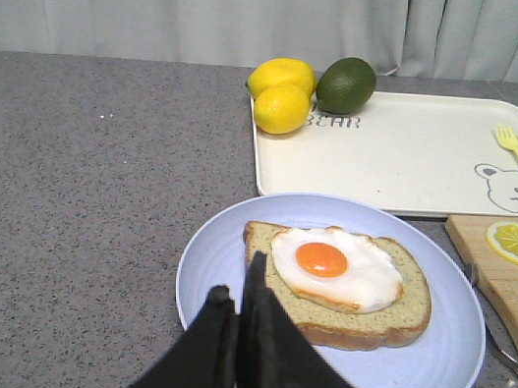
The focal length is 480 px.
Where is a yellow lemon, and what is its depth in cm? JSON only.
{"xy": [281, 108], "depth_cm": 54.8}
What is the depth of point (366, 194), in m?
0.501
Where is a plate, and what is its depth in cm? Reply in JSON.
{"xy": [417, 380], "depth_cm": 33.4}
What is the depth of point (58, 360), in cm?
32.8
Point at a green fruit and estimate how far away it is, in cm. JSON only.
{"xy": [347, 83], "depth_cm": 59.4}
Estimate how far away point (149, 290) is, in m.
0.382
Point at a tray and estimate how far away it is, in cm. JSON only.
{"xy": [421, 155], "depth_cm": 56.9}
